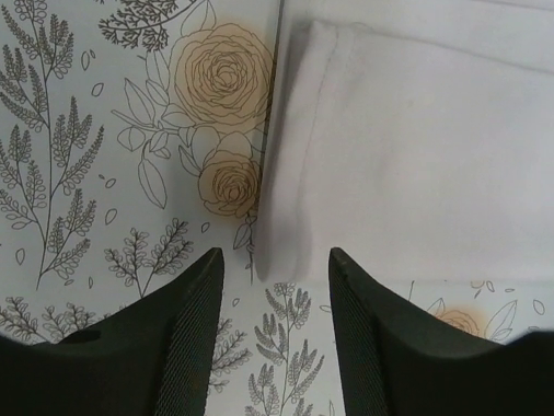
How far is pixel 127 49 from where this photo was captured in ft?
0.496

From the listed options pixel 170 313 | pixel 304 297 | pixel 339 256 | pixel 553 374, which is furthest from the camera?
pixel 304 297

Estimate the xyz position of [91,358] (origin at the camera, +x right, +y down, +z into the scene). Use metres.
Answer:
(-0.021, 0.017, 0.049)

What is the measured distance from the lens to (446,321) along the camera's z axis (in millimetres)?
219

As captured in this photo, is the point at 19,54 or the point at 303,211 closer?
the point at 19,54

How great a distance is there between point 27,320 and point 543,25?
249 mm

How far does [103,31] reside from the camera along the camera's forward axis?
0.148 meters

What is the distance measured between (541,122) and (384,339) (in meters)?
0.173

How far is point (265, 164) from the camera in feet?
0.573

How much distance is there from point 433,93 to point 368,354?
0.136 metres

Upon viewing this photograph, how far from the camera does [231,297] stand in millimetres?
189

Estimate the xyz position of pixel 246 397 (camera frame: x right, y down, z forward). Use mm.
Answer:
(-14, 91, 206)

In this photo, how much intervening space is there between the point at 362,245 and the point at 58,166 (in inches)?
5.09

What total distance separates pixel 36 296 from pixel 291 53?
13.8cm

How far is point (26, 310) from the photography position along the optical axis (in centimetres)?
17.0

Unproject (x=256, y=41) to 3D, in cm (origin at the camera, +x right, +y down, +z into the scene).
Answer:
(-0.8, -6.2, 16.0)

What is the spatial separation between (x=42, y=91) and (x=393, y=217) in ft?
0.490

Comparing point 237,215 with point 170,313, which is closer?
point 170,313

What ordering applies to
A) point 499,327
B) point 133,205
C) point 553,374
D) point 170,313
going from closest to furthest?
point 553,374 → point 170,313 → point 133,205 → point 499,327

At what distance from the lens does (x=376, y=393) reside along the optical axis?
0.074 metres

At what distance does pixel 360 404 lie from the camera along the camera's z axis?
8.9cm

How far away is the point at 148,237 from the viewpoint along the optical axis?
0.173m

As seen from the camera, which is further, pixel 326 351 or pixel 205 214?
pixel 326 351
